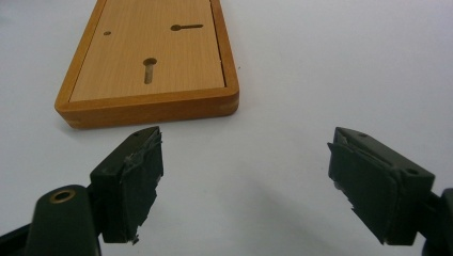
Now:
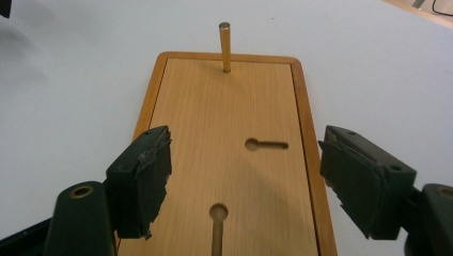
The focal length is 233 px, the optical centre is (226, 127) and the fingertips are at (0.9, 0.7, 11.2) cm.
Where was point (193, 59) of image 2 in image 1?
out of view
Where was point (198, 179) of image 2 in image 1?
[134, 49]
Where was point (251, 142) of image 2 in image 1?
[175, 26]
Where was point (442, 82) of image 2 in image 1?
out of view
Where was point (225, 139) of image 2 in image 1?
[155, 27]
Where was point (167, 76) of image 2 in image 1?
[109, 2]
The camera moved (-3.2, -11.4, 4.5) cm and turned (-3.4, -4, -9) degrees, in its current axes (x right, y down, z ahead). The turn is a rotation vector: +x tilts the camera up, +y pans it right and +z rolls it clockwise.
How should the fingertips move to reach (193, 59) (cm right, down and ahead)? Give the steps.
Match in image 1: out of view, so can't triangulate
Depth ≈ 19.2 cm
Right of the camera = (x - centre x) * depth / focal length = (193 - 226) * 19.2 / 233 = -2.7 cm
Down from the camera = (y - centre y) * depth / focal length = (59 - 127) * 19.2 / 233 = -5.6 cm
From the fingertips = (right, down, depth) - fingertips = (-2.7, -5.6, 19.2) - (0.9, 0.7, 11.2) = (-3.6, -6.3, 8.0) cm
If I closed now, would that point be between the fingertips? no
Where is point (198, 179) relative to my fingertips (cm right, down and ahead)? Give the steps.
Match in image 1: (134, 49)
Lens distortion: small
With the camera's turn undone = (134, 49) rotated by (3.4, 4, 9) degrees = (165, 23)
Parallax in y = 23 - 179 = -156 px
Pixels from centre = 23 - 127 = -104 px
Depth = (focal length * move down - pixels from centre * move ahead) / parallax = (233 * (-11.4) - (-104) * 4.5) / (-156) = (-2656.2 - (-468)) / (-156) = -2188.2 / (-156) = 14.0 cm
Right of the camera = (x - centre x) * depth / focal length = (198 - 226) * 14.0 / 233 = -1.7 cm
Down from the camera = (y - centre y) * depth / focal length = (179 - 127) * 14.0 / 233 = 3.1 cm
From the fingertips = (right, down, depth) - fingertips = (-1.7, 3.1, 14.0) - (0.9, 0.7, 11.2) = (-2.6, 2.4, 2.8) cm
If I closed now, would that point be between the fingertips? no
